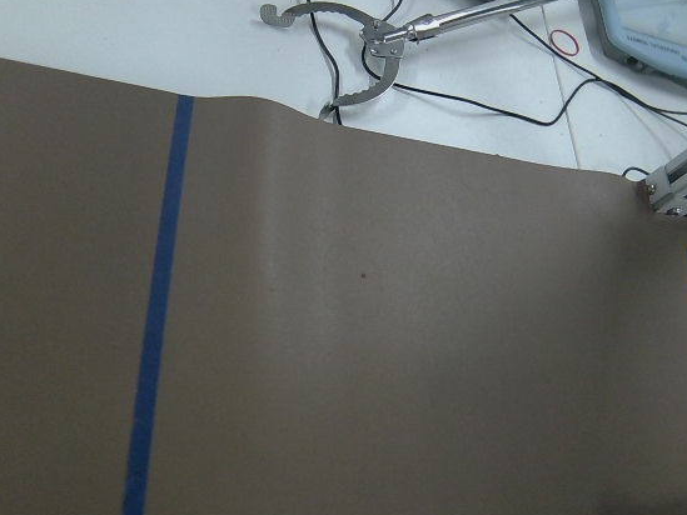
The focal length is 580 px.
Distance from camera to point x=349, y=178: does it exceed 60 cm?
No.
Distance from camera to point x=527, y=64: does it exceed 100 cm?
No.
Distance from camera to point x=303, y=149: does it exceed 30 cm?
Yes.
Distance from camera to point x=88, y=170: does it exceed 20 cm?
Yes.
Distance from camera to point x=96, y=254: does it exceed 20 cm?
Yes.
